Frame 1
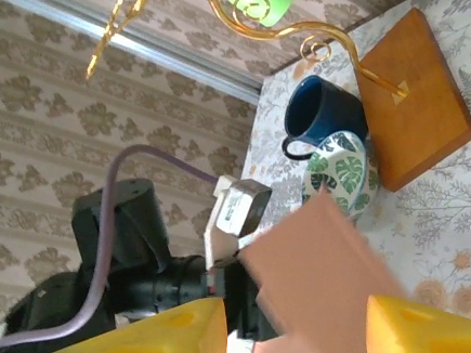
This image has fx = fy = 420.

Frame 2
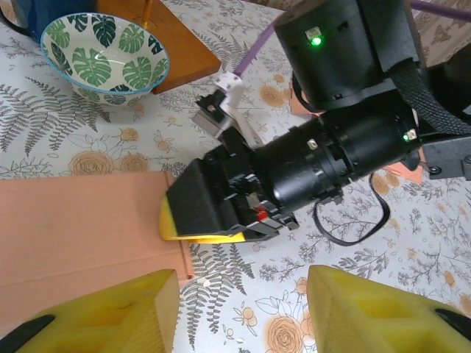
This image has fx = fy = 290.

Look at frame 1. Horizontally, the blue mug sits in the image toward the right.
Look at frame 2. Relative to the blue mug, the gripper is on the right.
